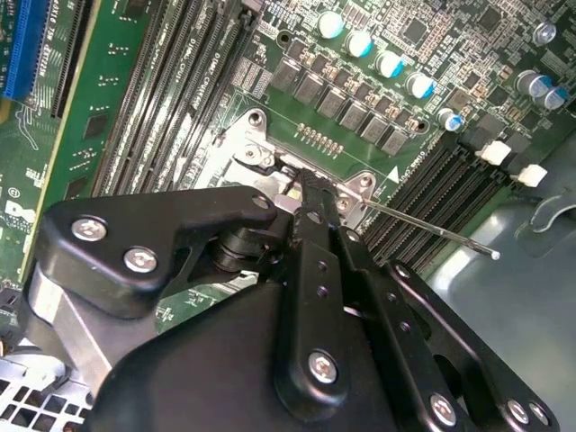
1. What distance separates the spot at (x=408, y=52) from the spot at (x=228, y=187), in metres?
About 0.086m.
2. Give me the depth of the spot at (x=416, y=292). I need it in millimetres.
Depth: 109mm.
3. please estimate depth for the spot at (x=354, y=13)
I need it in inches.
It's 5.0in away.
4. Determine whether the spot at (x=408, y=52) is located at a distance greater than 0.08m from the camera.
yes
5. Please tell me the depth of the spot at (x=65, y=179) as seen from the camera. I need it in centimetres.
It's roughly 13.3cm from the lens.
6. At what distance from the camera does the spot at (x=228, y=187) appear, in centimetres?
11.0cm, roughly.
